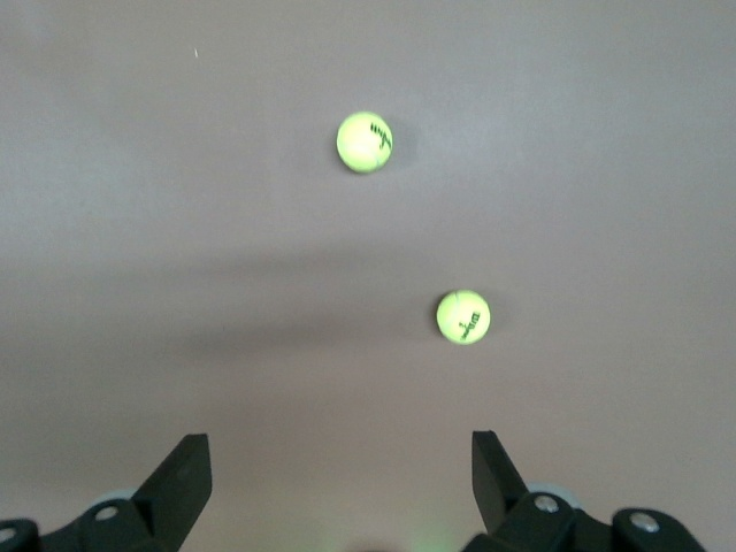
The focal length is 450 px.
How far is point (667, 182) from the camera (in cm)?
57.6
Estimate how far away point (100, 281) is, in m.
0.618
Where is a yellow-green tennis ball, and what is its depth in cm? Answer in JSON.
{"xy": [363, 135], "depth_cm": 51.6}
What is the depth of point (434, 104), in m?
0.564
